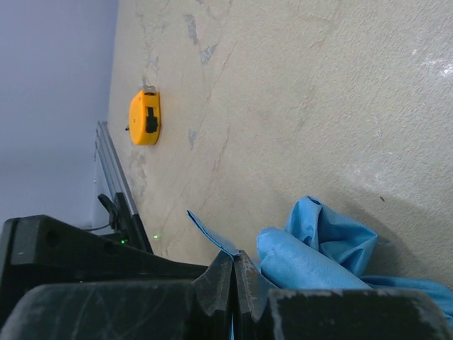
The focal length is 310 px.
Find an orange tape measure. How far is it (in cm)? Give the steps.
Pixel: (145, 117)
Endpoints: (144, 88), (144, 145)
Span in pixels = 145 - 88 = 57 px
Physical span ≈ 6.2 cm
Depth = focal length × physical span / span in pixels = 310 × 6.2 / 57 = 33.7 cm
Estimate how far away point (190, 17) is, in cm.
26.7
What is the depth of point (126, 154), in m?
0.475
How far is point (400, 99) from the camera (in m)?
0.118
